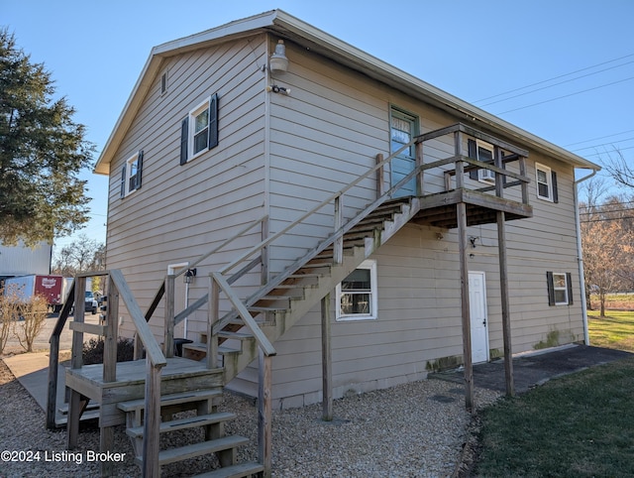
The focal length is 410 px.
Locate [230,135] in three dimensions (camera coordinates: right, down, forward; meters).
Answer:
(-1.50, -1.79, 7.09)

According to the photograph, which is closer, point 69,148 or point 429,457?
point 429,457

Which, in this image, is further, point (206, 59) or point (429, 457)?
point (206, 59)

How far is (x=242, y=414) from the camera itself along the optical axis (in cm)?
544

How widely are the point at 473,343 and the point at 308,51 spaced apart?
692 cm

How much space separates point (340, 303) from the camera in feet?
22.2

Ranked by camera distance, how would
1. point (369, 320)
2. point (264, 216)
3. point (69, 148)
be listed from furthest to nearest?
point (69, 148) → point (369, 320) → point (264, 216)

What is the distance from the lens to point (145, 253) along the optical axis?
10062 millimetres

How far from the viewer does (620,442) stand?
4.46m

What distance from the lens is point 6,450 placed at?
14.3 ft

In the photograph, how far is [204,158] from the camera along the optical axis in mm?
7852

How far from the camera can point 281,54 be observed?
6.09 metres

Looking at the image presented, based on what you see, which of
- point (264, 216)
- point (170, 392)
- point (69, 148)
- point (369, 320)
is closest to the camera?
point (170, 392)

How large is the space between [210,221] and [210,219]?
4 cm

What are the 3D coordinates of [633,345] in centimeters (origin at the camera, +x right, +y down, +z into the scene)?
(939, 316, 1218)

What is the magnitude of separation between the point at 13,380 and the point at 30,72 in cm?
1043

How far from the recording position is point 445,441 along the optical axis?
4.61 metres

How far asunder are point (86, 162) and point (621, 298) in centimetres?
4108

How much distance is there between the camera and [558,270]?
12.1m

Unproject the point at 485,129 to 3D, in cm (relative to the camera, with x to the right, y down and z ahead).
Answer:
(406, -263, 988)

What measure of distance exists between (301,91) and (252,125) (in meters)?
0.99

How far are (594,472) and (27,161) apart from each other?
51.2ft

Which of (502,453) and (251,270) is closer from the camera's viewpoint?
(502,453)
